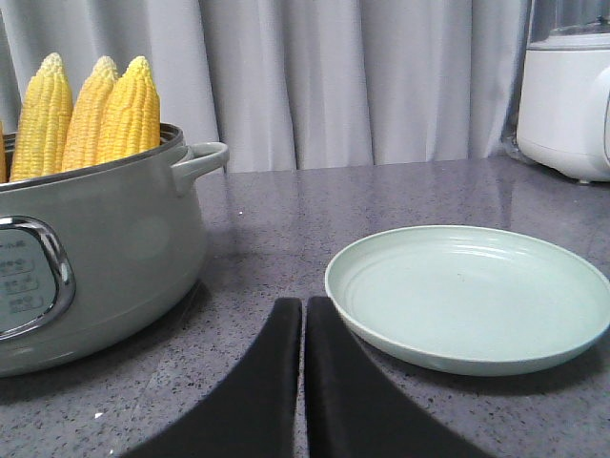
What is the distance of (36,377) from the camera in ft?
1.061

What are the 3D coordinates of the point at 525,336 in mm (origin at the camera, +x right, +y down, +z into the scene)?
(145, 80, 314)

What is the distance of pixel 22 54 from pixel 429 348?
751mm

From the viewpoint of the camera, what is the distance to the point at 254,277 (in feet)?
1.439

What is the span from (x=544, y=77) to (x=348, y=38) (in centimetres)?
27.8

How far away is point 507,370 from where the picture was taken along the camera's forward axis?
0.268m

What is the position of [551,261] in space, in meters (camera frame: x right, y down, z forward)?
(0.193, 0.037, 0.375)

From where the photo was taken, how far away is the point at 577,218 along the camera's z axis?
1.694ft

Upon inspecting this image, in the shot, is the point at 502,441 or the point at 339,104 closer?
the point at 502,441

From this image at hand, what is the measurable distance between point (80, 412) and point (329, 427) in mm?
277

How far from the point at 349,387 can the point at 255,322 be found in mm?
299

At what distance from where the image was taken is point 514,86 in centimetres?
72.9

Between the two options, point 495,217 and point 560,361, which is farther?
point 495,217

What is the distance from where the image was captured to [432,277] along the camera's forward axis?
39.6 cm

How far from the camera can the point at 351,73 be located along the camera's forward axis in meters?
0.738

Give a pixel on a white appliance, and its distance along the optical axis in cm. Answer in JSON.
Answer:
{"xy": [567, 95], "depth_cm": 58.4}

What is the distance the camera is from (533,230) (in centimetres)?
49.4

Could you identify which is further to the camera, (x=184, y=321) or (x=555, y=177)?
(x=555, y=177)
